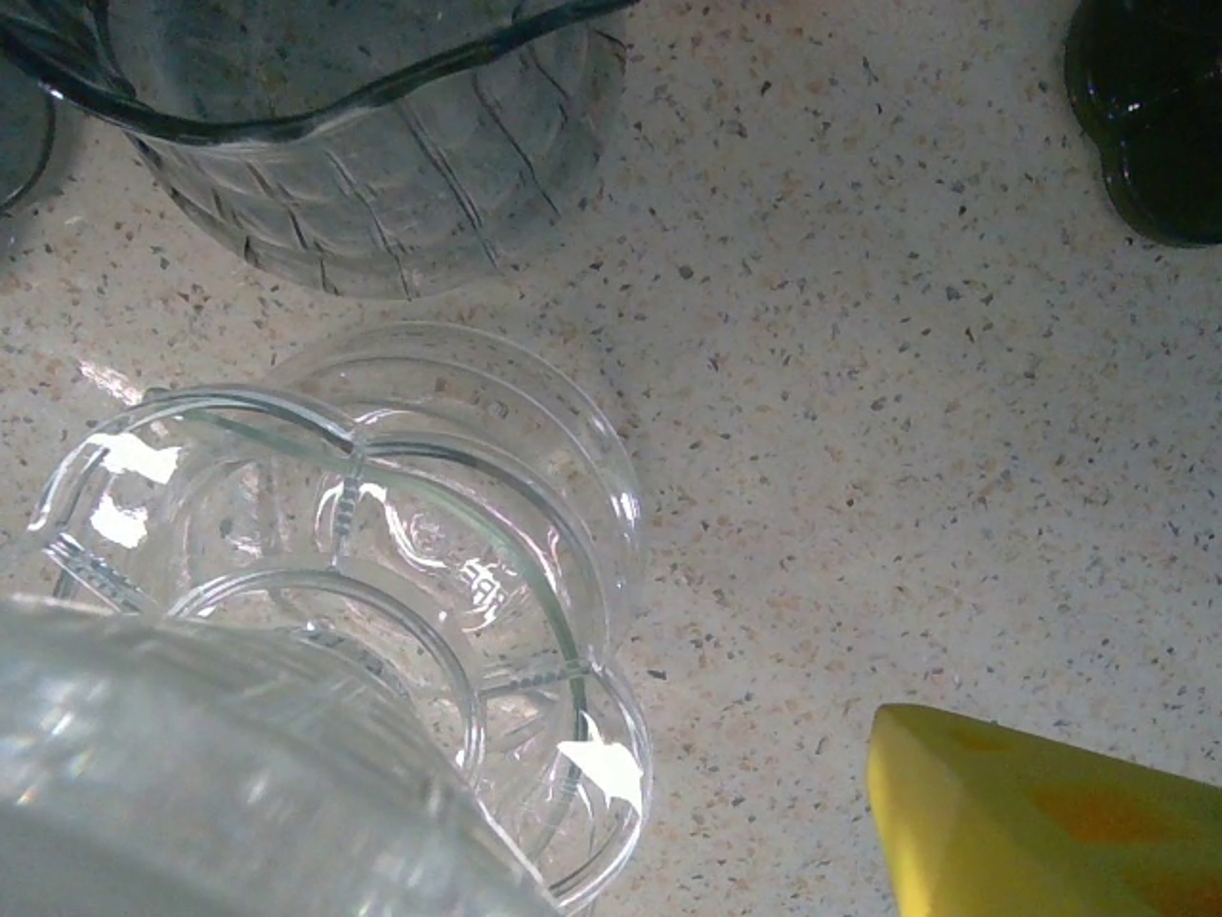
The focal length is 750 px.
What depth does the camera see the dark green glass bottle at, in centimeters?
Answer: ~17.7 centimeters.
